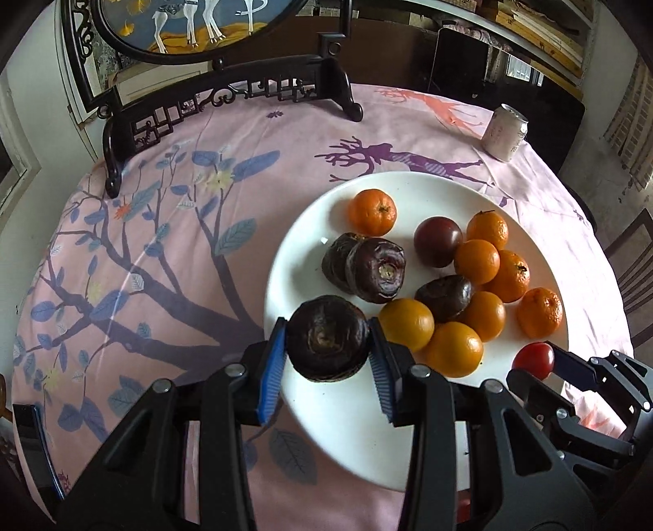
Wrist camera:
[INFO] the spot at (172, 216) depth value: 22 cm
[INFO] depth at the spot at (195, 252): 20 cm
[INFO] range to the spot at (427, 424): 5 cm
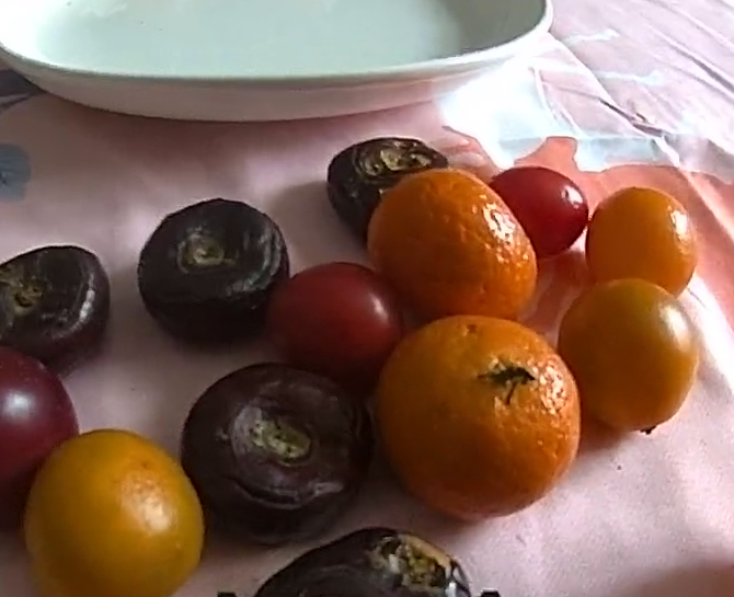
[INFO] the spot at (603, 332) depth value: 15 cm
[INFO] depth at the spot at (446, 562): 11 cm
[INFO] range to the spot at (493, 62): 23 cm
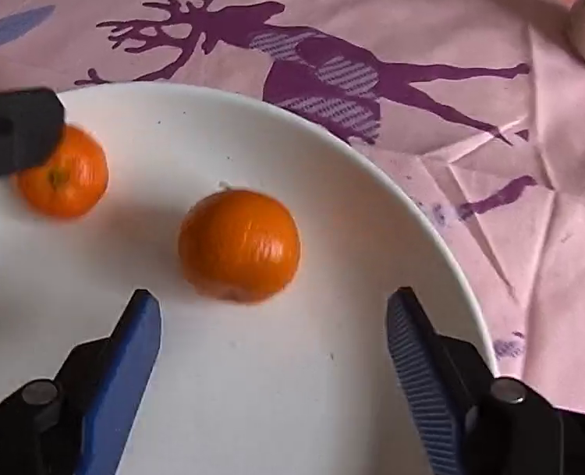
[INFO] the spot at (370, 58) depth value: 24 cm
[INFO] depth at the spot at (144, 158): 19 cm
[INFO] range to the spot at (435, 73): 23 cm
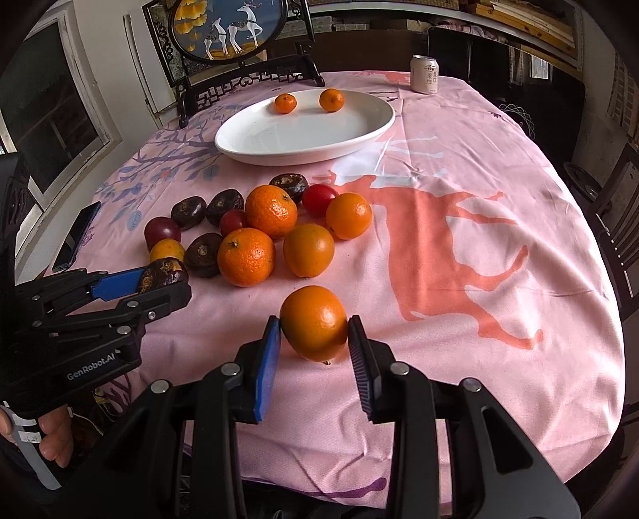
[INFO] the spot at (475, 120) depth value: 31 cm
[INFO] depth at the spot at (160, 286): 14 cm
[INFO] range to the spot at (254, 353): 9 cm
